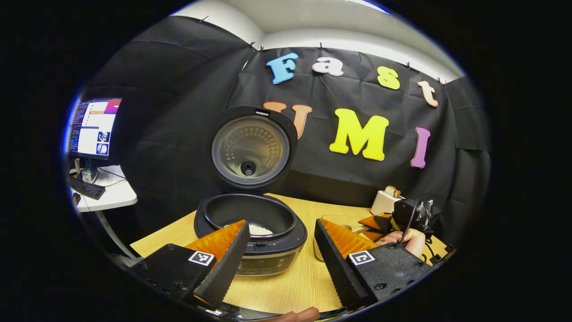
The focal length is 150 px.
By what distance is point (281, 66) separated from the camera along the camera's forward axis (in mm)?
872

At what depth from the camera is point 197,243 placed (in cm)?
8.0

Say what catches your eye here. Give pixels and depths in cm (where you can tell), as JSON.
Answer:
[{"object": "little white rice", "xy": [259, 229]}, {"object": "toaster", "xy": [386, 201], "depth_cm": 56.7}, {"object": "monitor", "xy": [91, 129]}]

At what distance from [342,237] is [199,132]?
957 millimetres

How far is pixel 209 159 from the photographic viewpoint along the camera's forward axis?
0.302 meters

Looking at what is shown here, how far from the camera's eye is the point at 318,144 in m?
0.783

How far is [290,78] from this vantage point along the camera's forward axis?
0.853 metres

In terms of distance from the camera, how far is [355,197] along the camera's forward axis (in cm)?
74.8

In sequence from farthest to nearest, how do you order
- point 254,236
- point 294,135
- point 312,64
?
1. point 312,64
2. point 294,135
3. point 254,236

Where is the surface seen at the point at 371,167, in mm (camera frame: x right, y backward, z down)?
(492, -698, 37)

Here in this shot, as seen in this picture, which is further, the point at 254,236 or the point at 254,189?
the point at 254,189

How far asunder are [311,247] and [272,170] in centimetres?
28.4

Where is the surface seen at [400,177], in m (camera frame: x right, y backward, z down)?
(0.698, -0.640, 0.105)

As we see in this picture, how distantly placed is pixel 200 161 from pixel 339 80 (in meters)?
1.100

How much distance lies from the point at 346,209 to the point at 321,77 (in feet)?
3.138

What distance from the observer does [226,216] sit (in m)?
0.300

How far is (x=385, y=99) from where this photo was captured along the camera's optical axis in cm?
64.2
